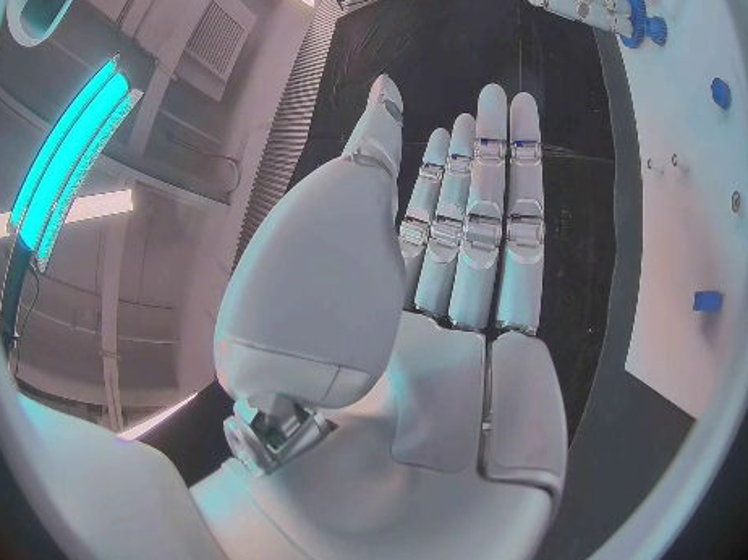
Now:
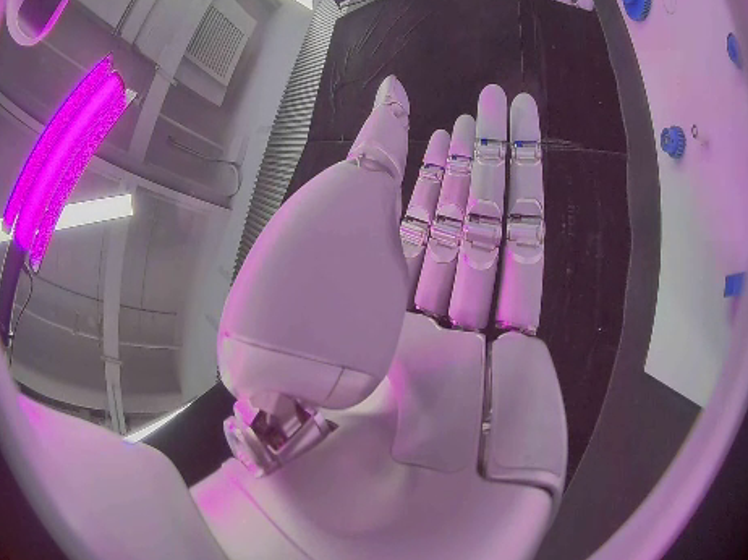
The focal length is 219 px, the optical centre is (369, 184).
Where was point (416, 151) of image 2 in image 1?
[417, 150]
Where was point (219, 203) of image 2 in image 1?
[217, 198]
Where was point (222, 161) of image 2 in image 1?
[221, 156]
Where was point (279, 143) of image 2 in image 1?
[278, 140]
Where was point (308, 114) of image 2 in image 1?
[308, 112]
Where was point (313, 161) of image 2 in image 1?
[313, 159]
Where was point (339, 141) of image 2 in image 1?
[339, 140]
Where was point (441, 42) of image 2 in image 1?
[441, 46]
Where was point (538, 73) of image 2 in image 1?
[537, 77]
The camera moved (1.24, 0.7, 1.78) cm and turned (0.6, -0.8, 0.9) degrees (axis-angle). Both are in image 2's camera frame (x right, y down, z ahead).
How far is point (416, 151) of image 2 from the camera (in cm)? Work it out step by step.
Match in image 1: (417, 150)
Lens distortion: small
Without the rotation = (417, 150) rotated by (-0.6, 0.8, -0.9) degrees = (420, 151)
Disparity in x = 420 − 416 = 4 px, too small to triangulate
Depth by eye ≈ 78.8 cm
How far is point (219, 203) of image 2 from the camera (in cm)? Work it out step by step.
Match in image 1: (217, 198)
Lens distortion: too large to triangulate
Depth by eye ≈ 149.9 cm
